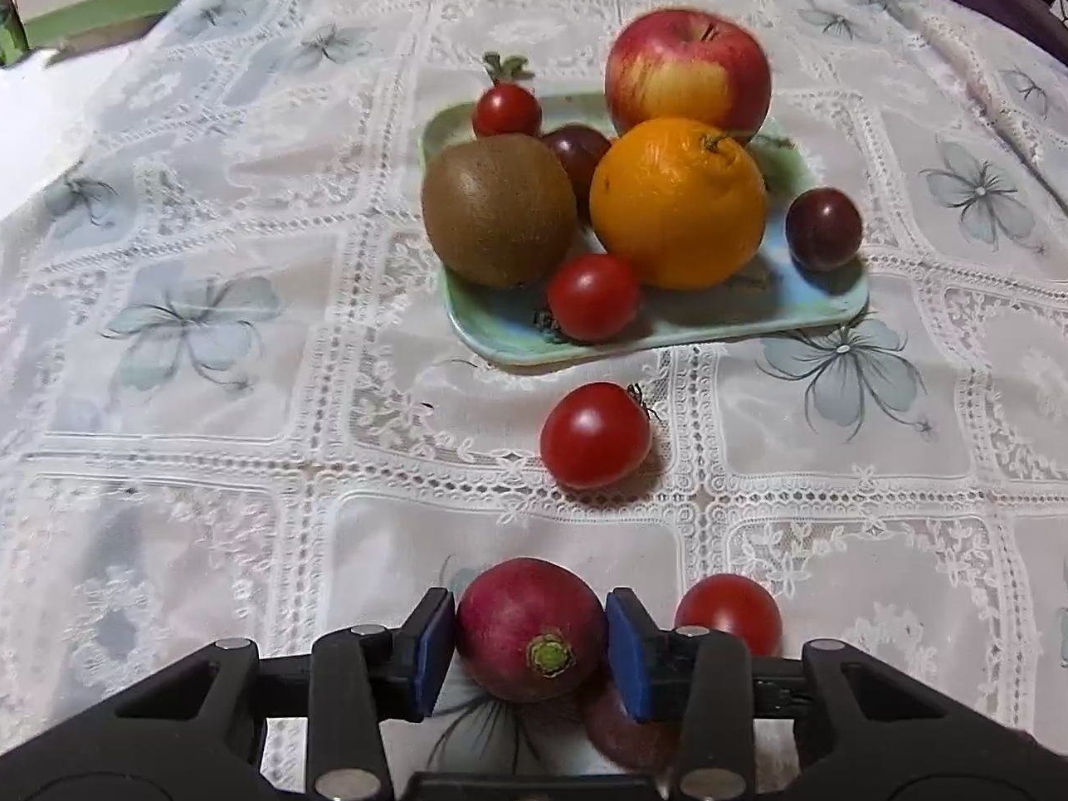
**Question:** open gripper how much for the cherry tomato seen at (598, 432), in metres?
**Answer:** 0.038 m.

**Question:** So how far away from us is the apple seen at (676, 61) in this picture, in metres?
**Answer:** 0.211 m.

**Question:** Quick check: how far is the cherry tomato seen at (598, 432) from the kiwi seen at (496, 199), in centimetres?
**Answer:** 9.1 cm.

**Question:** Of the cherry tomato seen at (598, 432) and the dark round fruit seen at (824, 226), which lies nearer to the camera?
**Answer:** The cherry tomato.

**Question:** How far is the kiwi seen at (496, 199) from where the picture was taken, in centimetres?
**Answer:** 20.7 cm.

